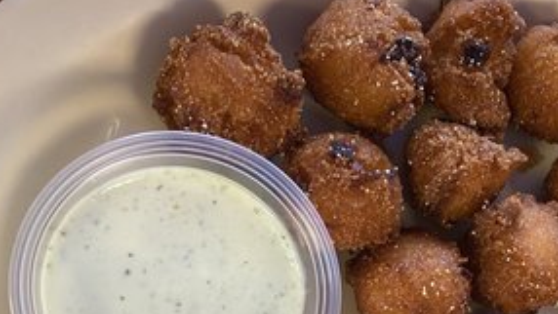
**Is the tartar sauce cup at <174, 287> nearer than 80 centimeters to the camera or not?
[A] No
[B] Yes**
[B] Yes

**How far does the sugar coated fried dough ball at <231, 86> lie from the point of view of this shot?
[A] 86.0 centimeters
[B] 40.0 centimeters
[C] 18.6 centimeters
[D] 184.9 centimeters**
[B] 40.0 centimeters

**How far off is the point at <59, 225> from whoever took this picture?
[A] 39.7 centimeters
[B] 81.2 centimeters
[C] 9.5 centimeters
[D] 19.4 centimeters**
[A] 39.7 centimeters

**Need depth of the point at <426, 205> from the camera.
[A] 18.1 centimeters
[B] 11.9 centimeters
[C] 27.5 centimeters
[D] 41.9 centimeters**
[D] 41.9 centimeters

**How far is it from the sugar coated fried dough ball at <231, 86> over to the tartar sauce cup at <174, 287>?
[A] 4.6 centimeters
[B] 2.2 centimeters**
[A] 4.6 centimeters

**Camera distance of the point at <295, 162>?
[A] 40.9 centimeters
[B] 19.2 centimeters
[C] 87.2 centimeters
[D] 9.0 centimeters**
[A] 40.9 centimeters

